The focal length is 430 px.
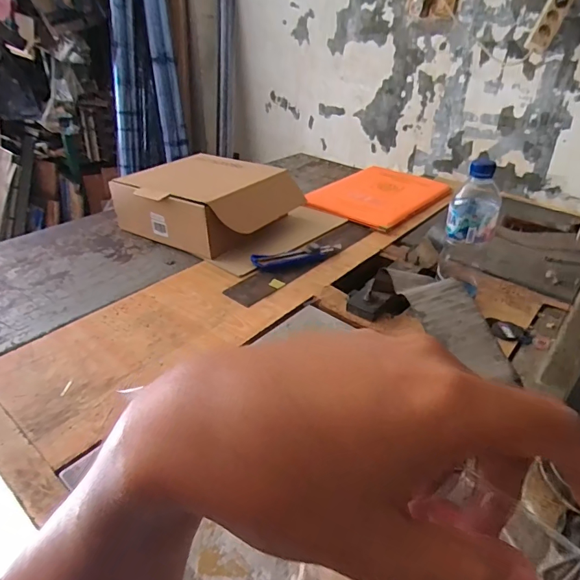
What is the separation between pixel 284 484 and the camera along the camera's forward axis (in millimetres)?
124

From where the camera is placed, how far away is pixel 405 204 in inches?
39.66

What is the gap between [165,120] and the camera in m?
2.159

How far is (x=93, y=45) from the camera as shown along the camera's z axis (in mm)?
2241

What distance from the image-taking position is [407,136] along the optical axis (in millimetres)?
1773

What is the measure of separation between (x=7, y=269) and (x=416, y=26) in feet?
5.137

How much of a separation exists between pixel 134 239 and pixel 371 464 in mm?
856

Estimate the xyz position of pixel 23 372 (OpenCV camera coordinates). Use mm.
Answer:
(-337, 105, 549)

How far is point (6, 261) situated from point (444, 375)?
2.879 feet

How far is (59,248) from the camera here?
33.54 inches

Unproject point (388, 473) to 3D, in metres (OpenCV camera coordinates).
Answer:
(0.028, 0.053, 0.124)

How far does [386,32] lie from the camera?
1688 mm

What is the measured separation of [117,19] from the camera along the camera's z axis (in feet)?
6.408

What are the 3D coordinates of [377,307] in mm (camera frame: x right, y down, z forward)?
(133, 27, 659)

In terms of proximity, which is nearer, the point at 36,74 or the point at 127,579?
the point at 127,579

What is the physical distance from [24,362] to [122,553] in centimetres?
46.1

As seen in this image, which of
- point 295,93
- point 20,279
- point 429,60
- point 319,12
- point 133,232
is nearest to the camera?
point 20,279

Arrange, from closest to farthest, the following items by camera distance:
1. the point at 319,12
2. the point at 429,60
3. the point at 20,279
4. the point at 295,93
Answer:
the point at 20,279 < the point at 429,60 < the point at 319,12 < the point at 295,93

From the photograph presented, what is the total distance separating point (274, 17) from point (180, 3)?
0.465 m

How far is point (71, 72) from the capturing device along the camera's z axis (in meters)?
2.142

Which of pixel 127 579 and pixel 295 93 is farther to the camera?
pixel 295 93

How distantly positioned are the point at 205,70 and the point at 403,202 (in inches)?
65.51

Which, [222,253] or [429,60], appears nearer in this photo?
[222,253]
